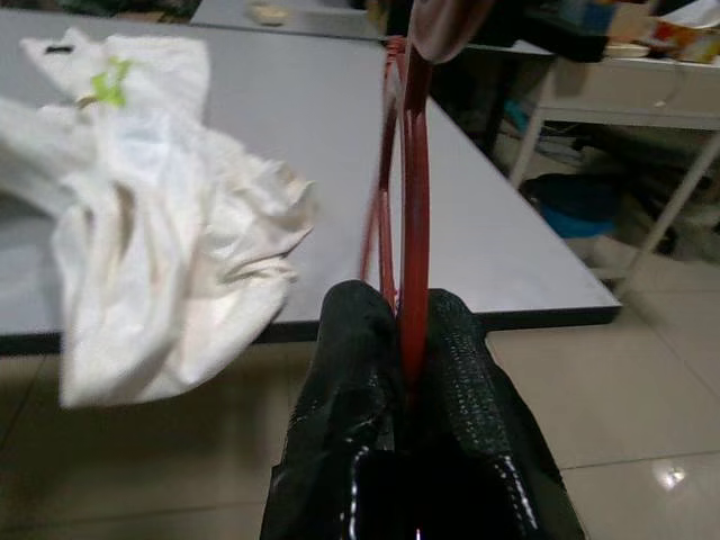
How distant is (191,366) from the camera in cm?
21.1

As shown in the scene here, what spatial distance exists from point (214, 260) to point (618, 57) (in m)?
1.02

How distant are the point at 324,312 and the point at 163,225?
20.0cm

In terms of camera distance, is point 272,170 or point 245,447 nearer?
point 272,170

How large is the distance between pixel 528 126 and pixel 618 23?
261 mm

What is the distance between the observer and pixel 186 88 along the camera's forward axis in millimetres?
471

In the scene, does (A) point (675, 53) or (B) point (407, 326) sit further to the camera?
(A) point (675, 53)

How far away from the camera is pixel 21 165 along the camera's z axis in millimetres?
276

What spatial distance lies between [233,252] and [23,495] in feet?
2.95

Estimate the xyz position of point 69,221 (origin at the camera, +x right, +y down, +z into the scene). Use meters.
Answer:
(-0.171, -0.028, 0.271)

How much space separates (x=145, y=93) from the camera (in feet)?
1.28

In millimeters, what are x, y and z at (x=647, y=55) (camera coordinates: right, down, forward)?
(623, -457, 967)

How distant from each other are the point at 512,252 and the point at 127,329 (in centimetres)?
24.8

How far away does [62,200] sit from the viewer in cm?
28.7

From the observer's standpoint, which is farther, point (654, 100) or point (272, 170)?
point (654, 100)

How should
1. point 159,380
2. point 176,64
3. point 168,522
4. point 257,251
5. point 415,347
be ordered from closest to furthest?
point 415,347 → point 159,380 → point 257,251 → point 176,64 → point 168,522

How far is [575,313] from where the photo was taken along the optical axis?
0.918 feet

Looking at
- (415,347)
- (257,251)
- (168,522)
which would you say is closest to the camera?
(415,347)

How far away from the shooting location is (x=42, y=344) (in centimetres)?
21.5

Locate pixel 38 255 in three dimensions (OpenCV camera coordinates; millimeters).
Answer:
(-178, -7, 255)

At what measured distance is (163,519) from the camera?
0.82 m

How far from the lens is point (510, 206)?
0.38m

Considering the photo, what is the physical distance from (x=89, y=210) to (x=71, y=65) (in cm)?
33.1
